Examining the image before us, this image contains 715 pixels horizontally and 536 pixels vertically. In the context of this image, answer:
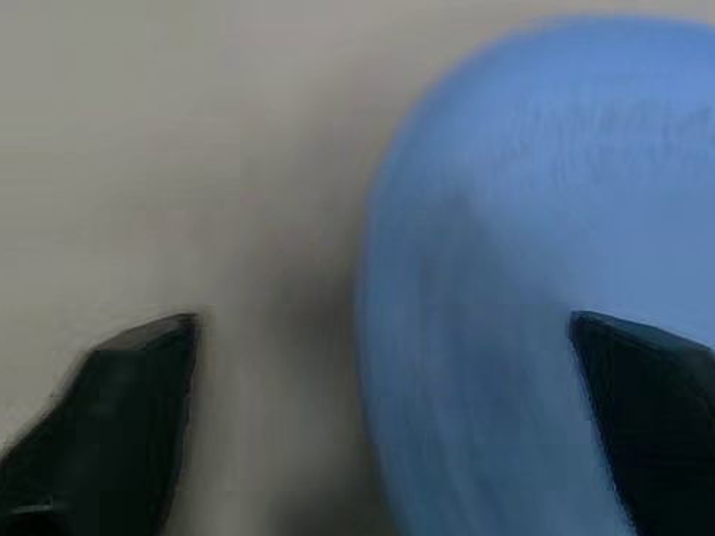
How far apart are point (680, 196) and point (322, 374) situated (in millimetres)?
105

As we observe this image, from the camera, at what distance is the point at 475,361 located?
108 mm

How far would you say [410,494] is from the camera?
0.094m

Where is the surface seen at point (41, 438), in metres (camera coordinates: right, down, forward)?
(-0.035, 0.019, 0.062)

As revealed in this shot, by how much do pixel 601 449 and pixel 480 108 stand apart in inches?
3.11

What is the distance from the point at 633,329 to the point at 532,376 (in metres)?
0.024

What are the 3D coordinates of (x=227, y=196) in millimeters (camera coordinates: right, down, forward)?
(-25, -14, 112)

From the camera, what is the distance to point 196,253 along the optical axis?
104 mm

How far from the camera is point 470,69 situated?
0.462 ft

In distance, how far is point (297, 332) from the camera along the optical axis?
4.09 inches

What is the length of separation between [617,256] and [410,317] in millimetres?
57

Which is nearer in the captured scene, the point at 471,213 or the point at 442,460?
the point at 442,460

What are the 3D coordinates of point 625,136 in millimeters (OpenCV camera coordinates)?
(67, -33, 147)

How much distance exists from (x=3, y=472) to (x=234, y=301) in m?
0.049

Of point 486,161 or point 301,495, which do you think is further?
point 486,161

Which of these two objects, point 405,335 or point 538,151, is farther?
point 538,151

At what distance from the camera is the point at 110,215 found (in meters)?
0.104

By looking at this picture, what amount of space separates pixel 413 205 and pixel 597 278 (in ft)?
0.147

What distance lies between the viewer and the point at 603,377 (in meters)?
0.091

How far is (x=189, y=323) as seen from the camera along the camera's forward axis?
9.6 centimetres

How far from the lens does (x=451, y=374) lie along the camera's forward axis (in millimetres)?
105
